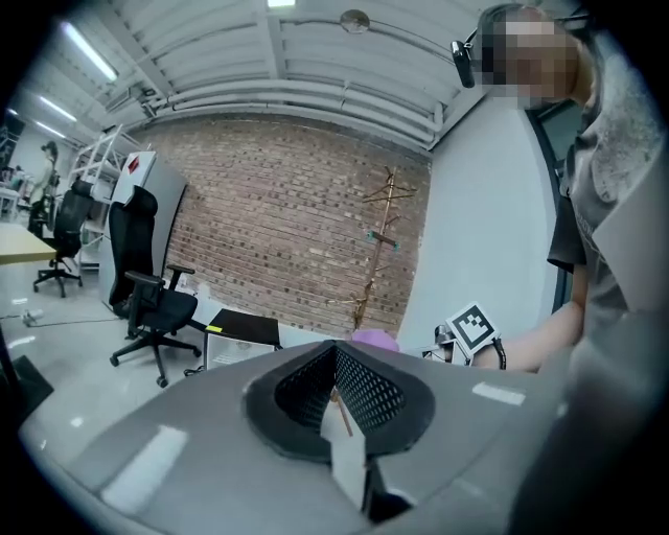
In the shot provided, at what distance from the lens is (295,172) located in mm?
1350

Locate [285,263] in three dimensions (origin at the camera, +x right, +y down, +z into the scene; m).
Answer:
(-0.425, -0.020, 1.358)

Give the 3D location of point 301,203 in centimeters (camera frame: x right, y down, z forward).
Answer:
(-29.6, -57.2, 136.2)

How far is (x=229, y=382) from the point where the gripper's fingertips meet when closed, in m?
0.079

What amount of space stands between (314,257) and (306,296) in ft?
1.149

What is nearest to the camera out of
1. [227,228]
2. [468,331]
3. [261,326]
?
[468,331]

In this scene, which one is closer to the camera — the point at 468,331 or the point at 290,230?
the point at 468,331

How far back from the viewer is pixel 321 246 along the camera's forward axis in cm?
138.4

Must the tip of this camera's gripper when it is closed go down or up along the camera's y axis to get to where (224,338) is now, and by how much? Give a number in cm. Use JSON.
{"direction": "down", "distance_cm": 32.5}

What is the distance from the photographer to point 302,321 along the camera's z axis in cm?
137.6

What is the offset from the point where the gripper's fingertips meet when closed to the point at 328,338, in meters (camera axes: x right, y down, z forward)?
(-0.059, 0.618, 1.287)

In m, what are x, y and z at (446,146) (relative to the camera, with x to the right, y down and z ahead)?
(1.186, -1.260, 1.217)

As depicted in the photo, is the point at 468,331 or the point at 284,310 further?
the point at 284,310

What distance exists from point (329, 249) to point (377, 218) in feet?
1.770

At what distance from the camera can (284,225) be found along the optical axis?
4.436ft

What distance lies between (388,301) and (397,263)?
0.371m

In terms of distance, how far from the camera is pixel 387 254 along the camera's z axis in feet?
4.720

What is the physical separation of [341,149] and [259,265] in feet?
4.551

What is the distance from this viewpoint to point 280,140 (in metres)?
1.328

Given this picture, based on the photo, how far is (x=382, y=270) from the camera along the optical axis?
143.6 centimetres

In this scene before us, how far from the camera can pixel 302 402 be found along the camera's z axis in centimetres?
7.2

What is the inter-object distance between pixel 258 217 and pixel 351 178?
37.38 inches

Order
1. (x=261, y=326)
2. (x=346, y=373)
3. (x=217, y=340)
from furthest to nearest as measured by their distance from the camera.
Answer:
(x=261, y=326) → (x=217, y=340) → (x=346, y=373)

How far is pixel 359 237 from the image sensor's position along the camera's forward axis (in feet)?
4.634

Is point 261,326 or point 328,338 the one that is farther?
point 328,338

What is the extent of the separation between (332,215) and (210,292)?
54.28 inches

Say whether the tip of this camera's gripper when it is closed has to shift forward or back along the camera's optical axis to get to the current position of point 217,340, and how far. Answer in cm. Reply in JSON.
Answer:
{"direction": "forward", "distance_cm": 57.7}
